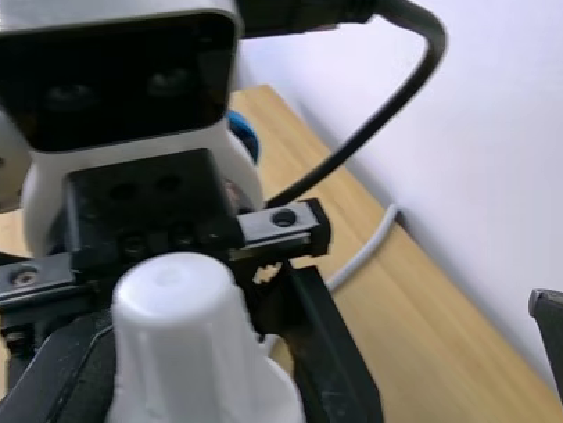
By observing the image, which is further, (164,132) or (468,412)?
(468,412)

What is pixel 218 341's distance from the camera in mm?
65

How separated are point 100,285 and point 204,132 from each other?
0.040 m

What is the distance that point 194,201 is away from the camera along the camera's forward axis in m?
0.124

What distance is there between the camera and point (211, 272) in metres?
0.071

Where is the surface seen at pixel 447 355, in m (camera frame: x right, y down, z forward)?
(0.108, 0.094, 0.343)

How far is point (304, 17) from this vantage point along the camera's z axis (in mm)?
123

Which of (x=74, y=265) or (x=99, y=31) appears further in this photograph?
(x=74, y=265)

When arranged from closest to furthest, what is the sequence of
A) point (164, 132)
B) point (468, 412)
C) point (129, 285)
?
point (129, 285)
point (164, 132)
point (468, 412)

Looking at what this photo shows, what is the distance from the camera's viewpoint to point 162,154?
123 millimetres

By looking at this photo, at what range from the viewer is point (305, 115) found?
631mm

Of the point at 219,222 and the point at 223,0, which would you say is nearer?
the point at 223,0

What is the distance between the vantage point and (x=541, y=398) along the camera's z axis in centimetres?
31.0

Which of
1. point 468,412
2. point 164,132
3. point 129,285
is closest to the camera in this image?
point 129,285

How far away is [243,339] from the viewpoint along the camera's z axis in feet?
0.228

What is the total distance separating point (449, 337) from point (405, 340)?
0.098ft

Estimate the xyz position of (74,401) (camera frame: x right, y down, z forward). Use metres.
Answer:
(-0.026, 0.024, 0.066)

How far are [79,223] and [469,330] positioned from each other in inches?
11.88

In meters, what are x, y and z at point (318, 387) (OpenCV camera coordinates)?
(0.008, 0.037, 0.111)

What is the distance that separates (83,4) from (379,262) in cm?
35.6

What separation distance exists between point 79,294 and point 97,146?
0.033 meters

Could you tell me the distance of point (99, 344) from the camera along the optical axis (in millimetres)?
76
